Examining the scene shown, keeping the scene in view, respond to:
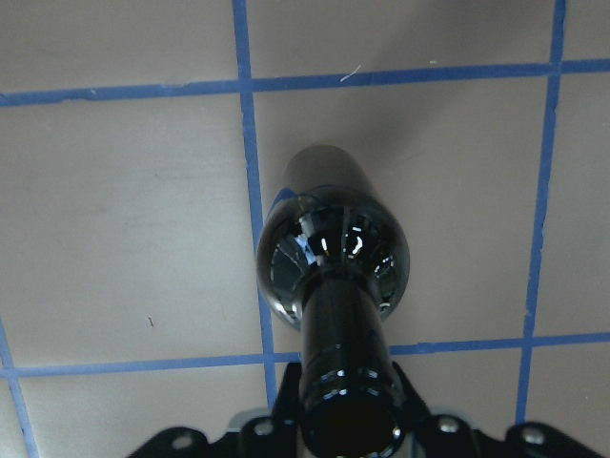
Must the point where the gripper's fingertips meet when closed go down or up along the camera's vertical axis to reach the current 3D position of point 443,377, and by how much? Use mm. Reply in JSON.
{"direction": "down", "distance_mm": 83}

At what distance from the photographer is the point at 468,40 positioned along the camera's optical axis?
33.6 centimetres

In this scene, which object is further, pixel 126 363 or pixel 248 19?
pixel 126 363

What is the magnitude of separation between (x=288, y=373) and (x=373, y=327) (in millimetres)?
32

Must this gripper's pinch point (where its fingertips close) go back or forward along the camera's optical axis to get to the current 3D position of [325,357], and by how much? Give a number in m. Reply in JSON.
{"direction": "back", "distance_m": 0.027}

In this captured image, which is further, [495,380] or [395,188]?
[495,380]

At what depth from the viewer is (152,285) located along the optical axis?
38.6cm

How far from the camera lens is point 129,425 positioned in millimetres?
426

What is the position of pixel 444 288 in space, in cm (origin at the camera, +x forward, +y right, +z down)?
(39.3, 12.1, 5.4)

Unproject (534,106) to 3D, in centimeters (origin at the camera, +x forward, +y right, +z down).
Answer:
(35.1, 17.9, -9.7)

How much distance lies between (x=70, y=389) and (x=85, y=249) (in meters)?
0.143

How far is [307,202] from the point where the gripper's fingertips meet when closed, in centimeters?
8.2

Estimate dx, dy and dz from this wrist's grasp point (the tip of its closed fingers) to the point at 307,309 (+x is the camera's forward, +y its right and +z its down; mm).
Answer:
(7, -13, -28)

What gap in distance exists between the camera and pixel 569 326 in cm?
40.6

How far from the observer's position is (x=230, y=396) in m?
0.419

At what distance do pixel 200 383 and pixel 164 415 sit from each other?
0.169 ft

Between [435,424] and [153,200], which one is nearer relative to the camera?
[435,424]

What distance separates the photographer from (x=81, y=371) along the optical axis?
1.340 ft

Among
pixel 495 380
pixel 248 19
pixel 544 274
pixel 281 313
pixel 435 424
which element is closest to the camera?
pixel 435 424

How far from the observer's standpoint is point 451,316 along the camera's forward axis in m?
0.400

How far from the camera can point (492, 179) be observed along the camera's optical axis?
1.202 feet

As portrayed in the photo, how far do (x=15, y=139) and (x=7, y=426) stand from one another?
279 mm

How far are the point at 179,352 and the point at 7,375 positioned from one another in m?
0.164

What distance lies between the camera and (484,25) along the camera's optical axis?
0.333m

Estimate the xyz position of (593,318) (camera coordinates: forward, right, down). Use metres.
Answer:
(0.404, 0.261, 0.083)

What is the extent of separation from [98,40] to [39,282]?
211 mm

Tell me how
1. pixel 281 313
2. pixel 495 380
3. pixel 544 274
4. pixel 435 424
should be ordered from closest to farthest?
pixel 435 424, pixel 281 313, pixel 544 274, pixel 495 380
